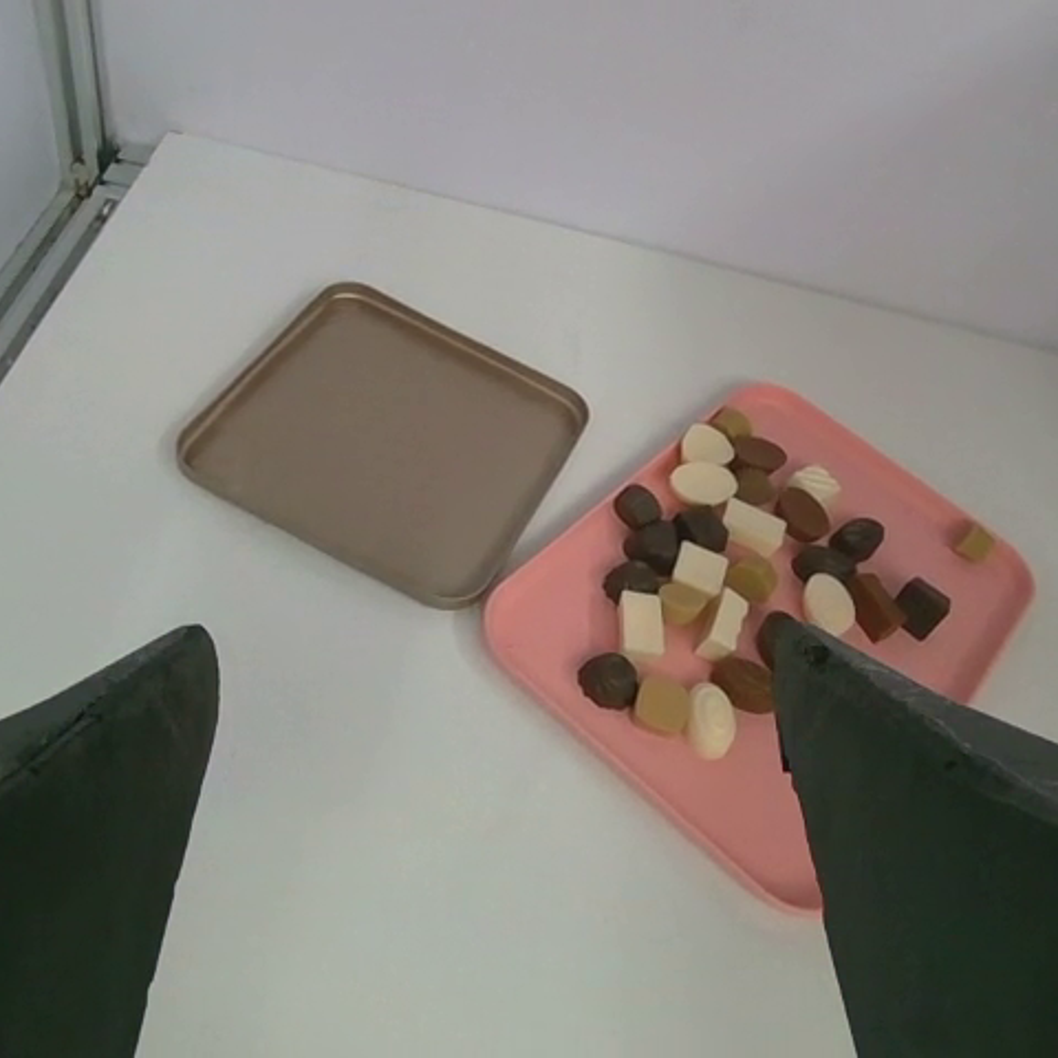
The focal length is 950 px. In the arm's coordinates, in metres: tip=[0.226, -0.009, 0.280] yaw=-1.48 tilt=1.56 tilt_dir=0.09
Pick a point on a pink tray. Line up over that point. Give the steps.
Pink tray: pixel (728, 799)
Going straight down, the gripper lands at: (354, 1028)
Offset right in the image ≈ 0.168 m
Offset up in the image ≈ 0.105 m
Image right, in the arm's axes = (cos(yaw), sin(yaw)) = (cos(-1.48), sin(-1.48)) = (0.091, -0.996)
Image up, in the arm's axes = (-sin(yaw), cos(yaw)) = (0.996, 0.091)
Move = offset right × image right + offset up × image up = 0.168 × (0.091, -0.996) + 0.105 × (0.996, 0.091) = (0.120, -0.158) m
New position = tip + move = (0.226, -0.009) + (0.120, -0.158) = (0.346, -0.167) m
Distance to move = √(0.120² + (-0.158)²) = 0.198 m
Lined up before moving (within 0.02 m)? 0.198 ≥ 0.02, so no
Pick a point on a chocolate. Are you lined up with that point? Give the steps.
Chocolate: pixel (922, 600)
Going straight down, the gripper lands at: (354, 1028)
Offset right in the image ≈ 0.291 m
Offset up in the image ≈ 0.221 m
Image right, in the arm's axes = (cos(yaw), sin(yaw)) = (cos(-1.48), sin(-1.48)) = (0.091, -0.996)
Image up, in the arm's axes = (-sin(yaw), cos(yaw)) = (0.996, 0.091)
Move = offset right × image right + offset up × image up = 0.291 × (0.091, -0.996) + 0.221 × (0.996, 0.091) = (0.247, -0.270) m
New position = tip + move = (0.226, -0.009) + (0.247, -0.270) = (0.473, -0.279) m
Distance to move = √(0.247² + (-0.270)²) = 0.366 m
Lined up (within 0.02 m)? 0.366 ≥ 0.02, so no
